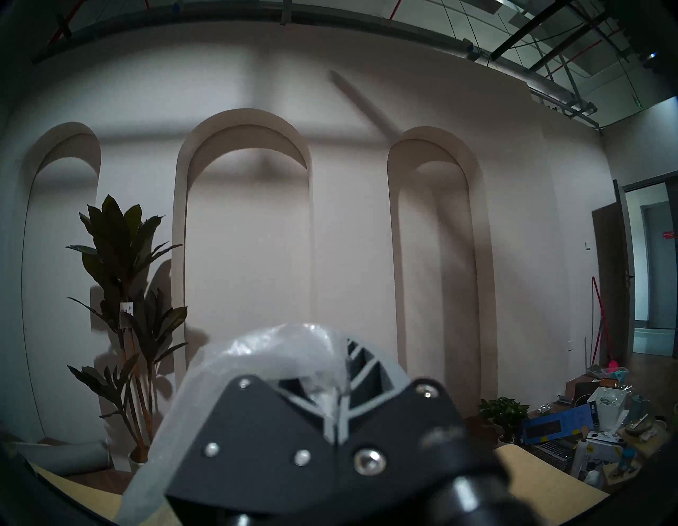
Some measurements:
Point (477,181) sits 1.873 metres from the camera.
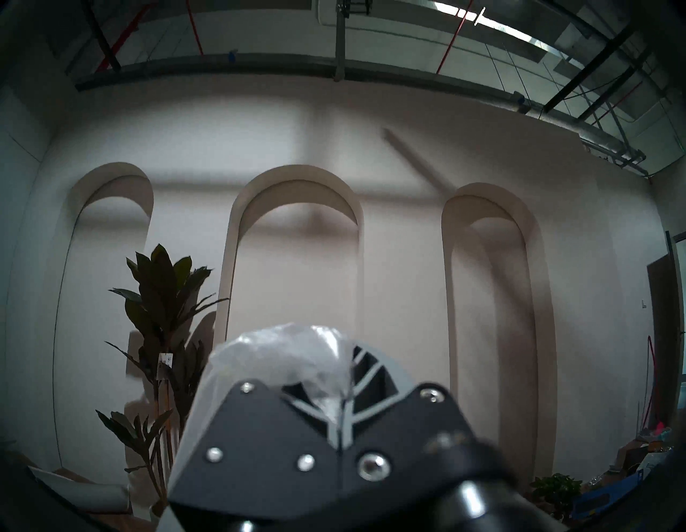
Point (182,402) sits 1.131 metres from the camera.
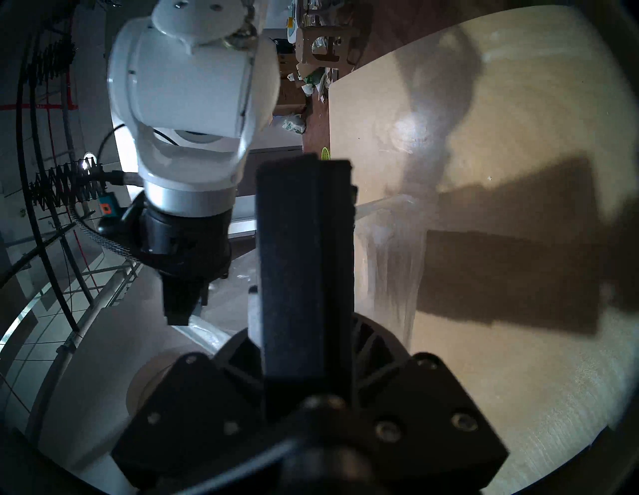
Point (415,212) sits 0.350 metres from the camera.
